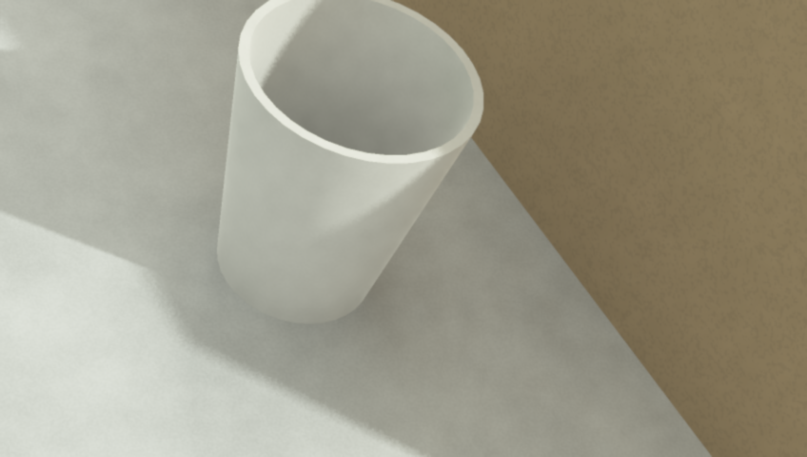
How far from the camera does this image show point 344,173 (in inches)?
16.96

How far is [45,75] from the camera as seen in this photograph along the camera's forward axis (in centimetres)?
53.2

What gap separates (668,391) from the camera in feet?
1.683

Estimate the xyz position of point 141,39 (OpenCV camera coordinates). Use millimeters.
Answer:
(-91, -66, 557)

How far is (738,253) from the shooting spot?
0.474 metres

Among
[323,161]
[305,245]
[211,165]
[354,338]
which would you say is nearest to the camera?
[323,161]

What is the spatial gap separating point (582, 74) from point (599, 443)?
11.7 cm

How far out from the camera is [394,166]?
42.9 centimetres

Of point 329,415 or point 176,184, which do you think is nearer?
point 329,415

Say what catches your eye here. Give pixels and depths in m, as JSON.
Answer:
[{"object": "cup", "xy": [317, 191], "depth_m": 0.439}]

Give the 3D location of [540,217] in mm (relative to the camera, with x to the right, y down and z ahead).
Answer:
(47, -4, 549)

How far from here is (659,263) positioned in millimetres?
503

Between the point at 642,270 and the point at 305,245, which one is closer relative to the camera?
the point at 305,245

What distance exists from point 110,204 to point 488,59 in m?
0.141

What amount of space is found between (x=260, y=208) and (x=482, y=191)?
120mm

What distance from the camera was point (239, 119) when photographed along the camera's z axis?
17.58 inches

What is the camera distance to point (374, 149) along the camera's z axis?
1.642ft

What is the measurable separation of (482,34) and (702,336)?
13.3 cm
